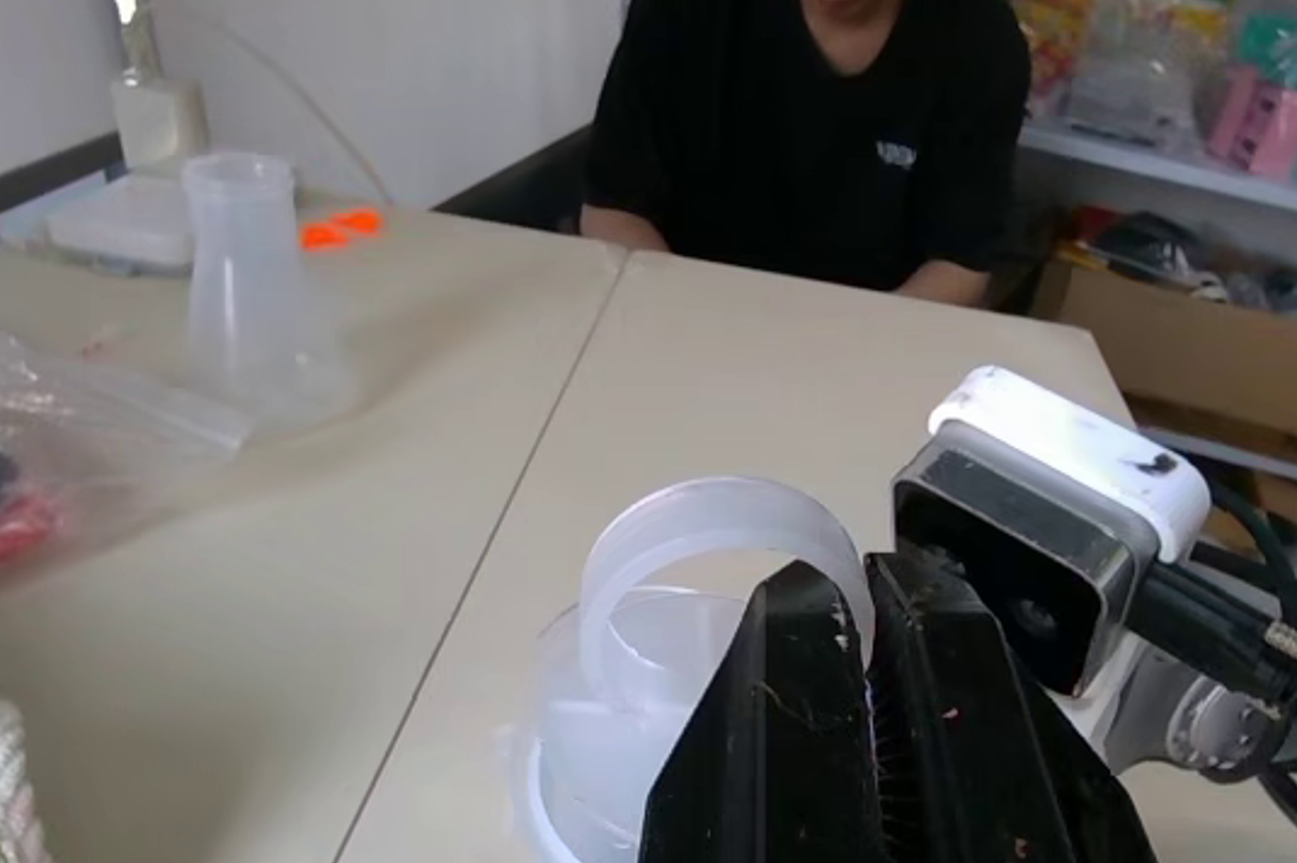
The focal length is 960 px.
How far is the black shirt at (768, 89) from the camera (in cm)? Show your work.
Actual size ≈ 44.0 cm
Edges: (615, 63), (1016, 133)
Size in the image = √((1016 - 615)² + (133 - 63)²) = 407 px
Depth = focal length · actual size / size in the image = 960 · 44.0 / 407 = 103.8 cm
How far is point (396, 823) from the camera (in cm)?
33.5
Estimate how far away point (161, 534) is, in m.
0.434
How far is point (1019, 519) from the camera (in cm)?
14.9
